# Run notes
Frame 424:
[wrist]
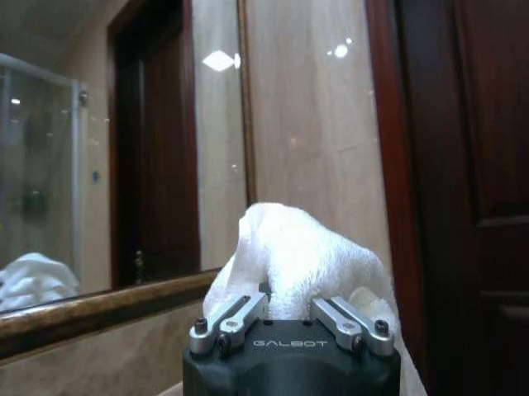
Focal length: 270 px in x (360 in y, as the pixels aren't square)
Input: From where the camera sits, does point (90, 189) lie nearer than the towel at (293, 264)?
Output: no
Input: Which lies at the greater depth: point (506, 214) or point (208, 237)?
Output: point (208, 237)
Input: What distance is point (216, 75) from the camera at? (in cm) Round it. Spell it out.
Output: one hundred fifteen centimetres
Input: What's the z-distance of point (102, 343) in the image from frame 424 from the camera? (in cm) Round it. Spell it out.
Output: forty-eight centimetres
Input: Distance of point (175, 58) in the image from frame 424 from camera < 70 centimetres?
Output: no
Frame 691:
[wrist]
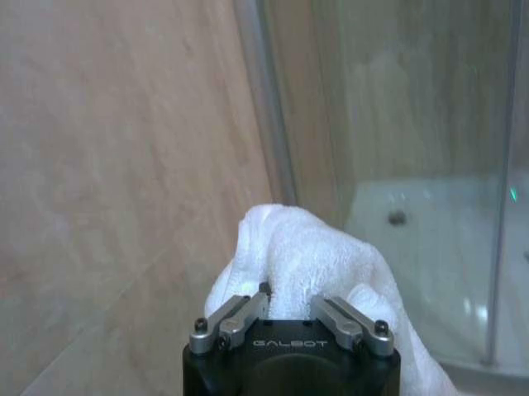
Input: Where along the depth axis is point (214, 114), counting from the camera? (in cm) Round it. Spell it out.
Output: forty-three centimetres
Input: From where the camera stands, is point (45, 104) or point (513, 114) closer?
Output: point (45, 104)
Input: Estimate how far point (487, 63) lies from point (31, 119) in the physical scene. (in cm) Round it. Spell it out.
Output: fifty-five centimetres
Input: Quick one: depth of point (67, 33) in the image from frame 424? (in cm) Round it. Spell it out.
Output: one hundred ninety-eight centimetres
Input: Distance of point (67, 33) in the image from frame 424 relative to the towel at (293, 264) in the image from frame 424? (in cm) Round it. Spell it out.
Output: two hundred fifty-one centimetres
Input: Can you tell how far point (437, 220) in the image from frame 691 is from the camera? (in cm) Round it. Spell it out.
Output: forty-nine centimetres
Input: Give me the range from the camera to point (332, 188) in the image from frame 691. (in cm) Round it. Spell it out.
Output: fifty-six centimetres
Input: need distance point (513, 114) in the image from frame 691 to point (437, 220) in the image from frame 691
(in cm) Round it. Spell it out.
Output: sixteen centimetres
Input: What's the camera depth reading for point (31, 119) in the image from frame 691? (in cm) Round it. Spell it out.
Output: twenty-three centimetres
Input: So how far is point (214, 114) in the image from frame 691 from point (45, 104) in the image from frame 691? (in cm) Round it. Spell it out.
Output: twenty-three centimetres
